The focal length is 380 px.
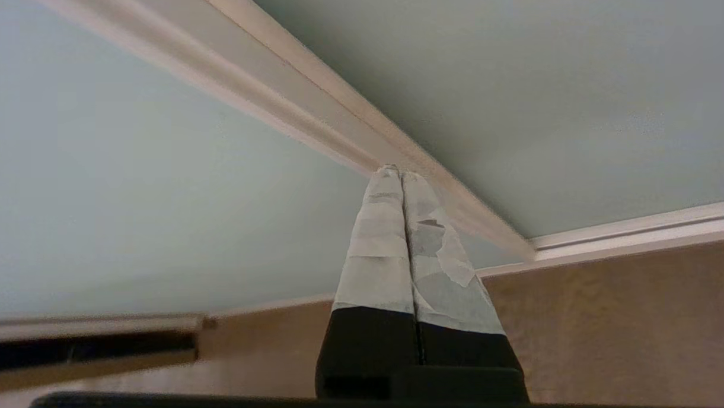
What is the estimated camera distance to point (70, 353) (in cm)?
101.6

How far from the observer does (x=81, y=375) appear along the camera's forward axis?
92.7 cm

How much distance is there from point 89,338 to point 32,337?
0.22 meters

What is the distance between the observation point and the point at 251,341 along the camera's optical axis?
112.4 cm

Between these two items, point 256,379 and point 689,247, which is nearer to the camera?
point 689,247

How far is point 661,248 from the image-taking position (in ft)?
2.16

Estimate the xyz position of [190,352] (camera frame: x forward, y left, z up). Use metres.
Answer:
(1.205, 0.543, -0.469)

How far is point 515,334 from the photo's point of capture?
0.81m

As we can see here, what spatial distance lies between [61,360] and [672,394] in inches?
54.43

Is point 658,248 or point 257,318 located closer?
point 658,248

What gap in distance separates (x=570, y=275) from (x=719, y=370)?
26.7 centimetres

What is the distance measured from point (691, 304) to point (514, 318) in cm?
30.9

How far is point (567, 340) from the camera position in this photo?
761mm

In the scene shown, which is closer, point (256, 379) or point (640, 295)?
point (640, 295)

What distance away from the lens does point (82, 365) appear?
93.7 cm

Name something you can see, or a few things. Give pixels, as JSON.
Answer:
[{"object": "door", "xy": [129, 195]}]

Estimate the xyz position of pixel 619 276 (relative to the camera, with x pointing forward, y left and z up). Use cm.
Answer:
(74.6, -51.0, -14.3)

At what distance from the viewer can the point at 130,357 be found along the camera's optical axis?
3.424 feet
